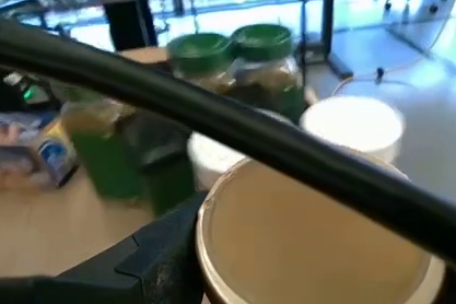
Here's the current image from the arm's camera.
If the robot turns its camera a little to the left, does the tan-lidded jar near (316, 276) move toward the middle of the view?
No.
Would turning the camera to the right make the tan-lidded jar drift toward the edge of the frame?
No.
